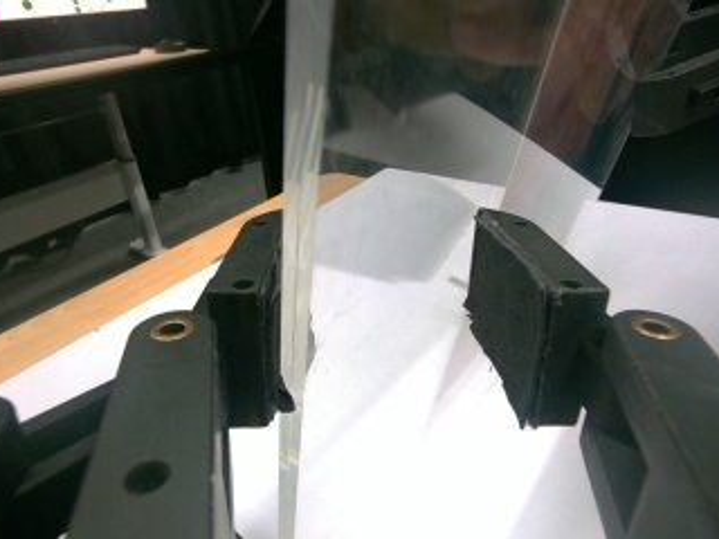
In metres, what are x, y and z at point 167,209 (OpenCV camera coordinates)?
(-0.911, -0.281, 2.295)

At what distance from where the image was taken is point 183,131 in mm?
2322

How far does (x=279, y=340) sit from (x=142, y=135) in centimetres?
237.5

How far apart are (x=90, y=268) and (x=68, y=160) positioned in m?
0.406

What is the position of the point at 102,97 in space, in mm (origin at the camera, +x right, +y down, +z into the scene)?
(-820, -547, 1534)

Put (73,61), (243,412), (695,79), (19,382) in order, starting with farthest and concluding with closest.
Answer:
1. (73,61)
2. (19,382)
3. (695,79)
4. (243,412)

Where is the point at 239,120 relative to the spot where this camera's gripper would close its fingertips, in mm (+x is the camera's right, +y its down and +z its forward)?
(-636, -780, 2445)

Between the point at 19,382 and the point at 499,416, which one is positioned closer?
the point at 499,416

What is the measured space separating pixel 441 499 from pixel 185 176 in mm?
2426

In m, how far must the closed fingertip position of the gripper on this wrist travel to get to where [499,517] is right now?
0.172

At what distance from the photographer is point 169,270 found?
478mm

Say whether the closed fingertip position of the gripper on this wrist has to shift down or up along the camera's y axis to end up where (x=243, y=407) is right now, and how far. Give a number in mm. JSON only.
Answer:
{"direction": "down", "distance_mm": 29}

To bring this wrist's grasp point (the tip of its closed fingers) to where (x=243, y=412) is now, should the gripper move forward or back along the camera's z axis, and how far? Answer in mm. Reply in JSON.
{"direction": "back", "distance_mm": 20}

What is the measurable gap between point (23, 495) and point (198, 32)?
2598 mm

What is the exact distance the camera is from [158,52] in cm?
137.5

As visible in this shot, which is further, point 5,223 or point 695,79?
point 5,223

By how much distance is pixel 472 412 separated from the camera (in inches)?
10.77

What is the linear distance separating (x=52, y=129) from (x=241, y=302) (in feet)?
6.498

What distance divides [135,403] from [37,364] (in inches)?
13.28

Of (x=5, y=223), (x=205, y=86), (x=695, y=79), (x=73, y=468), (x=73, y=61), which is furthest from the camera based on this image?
(x=205, y=86)

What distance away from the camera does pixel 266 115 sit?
1.405 meters

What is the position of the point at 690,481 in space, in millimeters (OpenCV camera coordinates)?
(33, 21, 48)

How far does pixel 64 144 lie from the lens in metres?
1.727

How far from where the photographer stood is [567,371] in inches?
3.19

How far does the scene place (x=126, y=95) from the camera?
81.13 inches

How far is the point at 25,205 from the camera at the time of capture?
5.080 feet

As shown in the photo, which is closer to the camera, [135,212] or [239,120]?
[135,212]
